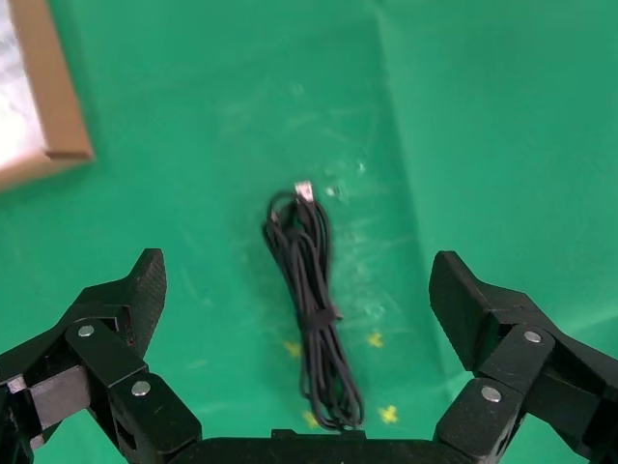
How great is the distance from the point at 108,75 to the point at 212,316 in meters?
0.207

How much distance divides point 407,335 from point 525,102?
17.8cm

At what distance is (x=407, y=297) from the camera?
0.311m

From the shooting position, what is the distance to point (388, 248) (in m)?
0.308

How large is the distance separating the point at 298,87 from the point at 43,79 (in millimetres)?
197

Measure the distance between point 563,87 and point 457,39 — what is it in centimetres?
7.4

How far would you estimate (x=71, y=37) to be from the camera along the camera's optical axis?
31.8cm

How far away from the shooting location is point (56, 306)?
350 millimetres

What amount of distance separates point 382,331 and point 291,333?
0.070m

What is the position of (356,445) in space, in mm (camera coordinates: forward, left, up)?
(71, -8, -36)

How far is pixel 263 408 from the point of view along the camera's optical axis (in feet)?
1.109

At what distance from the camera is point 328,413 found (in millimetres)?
327

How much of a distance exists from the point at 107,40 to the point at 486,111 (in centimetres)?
28.4

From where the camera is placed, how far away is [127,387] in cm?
8.3

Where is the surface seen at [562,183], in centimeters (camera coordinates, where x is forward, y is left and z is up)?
(29.1, -16.7, 3.2)

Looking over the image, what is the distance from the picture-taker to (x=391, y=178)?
0.991ft

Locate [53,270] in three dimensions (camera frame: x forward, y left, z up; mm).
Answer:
(345, 221, -33)

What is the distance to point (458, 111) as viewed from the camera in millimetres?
293
